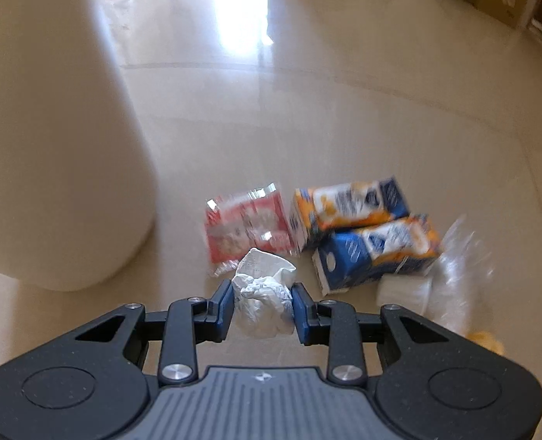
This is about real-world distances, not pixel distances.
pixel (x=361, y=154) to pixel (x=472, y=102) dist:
29.9 centimeters
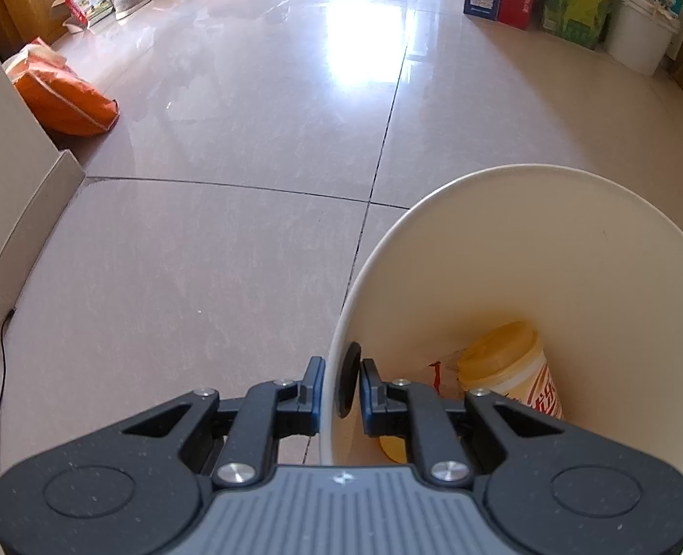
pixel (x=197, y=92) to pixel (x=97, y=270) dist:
43.8 centimeters
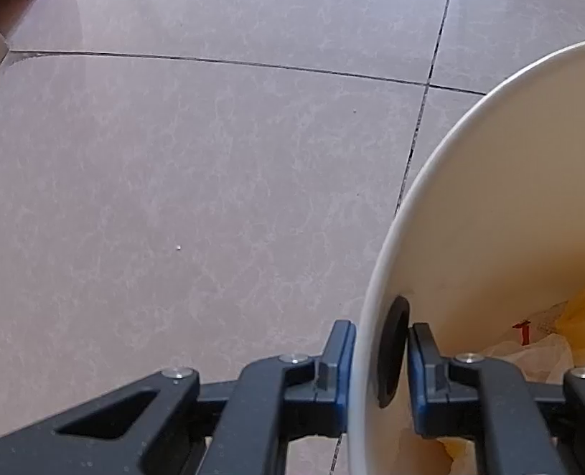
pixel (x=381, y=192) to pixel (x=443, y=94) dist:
11.6 centimeters
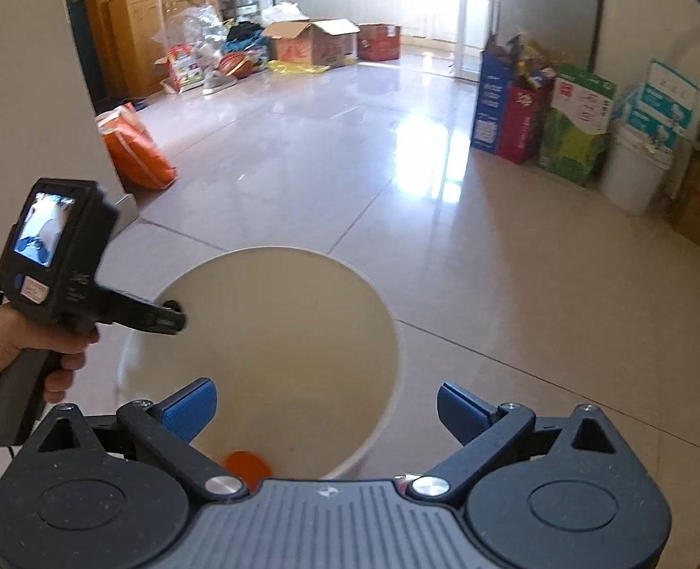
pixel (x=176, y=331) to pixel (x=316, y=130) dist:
106.1 centimeters
